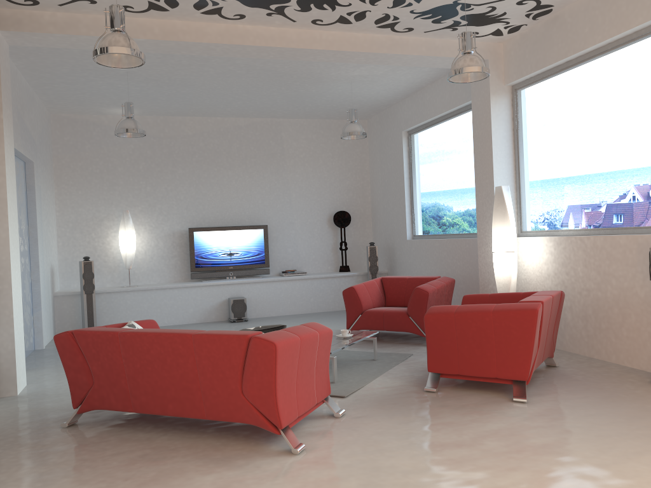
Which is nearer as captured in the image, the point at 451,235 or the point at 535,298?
the point at 535,298

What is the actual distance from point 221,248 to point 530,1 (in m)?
6.16

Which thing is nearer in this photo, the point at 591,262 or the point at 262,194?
the point at 591,262

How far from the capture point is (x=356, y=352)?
6.27 m

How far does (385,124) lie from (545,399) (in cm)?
662

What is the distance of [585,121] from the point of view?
5653 mm

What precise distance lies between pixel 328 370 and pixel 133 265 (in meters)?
6.26

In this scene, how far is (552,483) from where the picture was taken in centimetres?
286

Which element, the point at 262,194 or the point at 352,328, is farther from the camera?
the point at 262,194

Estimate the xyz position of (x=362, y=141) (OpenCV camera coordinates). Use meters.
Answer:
(0.70, -1.95, 10.73)

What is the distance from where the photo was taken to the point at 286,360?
3.48 metres

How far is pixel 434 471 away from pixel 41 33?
16.3 ft

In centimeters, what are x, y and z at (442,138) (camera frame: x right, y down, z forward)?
(173, -156, 837)

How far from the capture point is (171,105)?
8.94 m

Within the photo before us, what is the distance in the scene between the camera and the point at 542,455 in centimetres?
323

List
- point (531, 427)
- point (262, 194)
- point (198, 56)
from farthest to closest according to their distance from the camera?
point (262, 194)
point (198, 56)
point (531, 427)

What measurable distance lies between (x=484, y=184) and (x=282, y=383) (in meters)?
4.30

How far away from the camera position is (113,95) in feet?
26.8

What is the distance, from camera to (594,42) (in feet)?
17.5

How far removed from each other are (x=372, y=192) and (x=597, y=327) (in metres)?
5.80

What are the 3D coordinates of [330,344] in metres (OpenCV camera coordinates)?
(0.04, 0.74, 4.15)

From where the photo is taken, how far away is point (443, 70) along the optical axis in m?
7.67

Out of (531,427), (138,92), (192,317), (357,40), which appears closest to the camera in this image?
(531,427)
